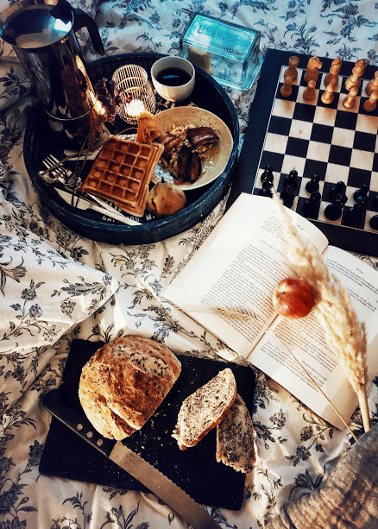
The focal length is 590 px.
Side to side, the width of the ceramic plate is about 0.144 m.
From where the picture was taken, the metal fork at (81,198) is about 0.995 m away.
Width-wise, the book page at (239,271) comes in at 0.140 m.
Measured along its longest side, the metal fork at (81,198) is about 0.192 m.
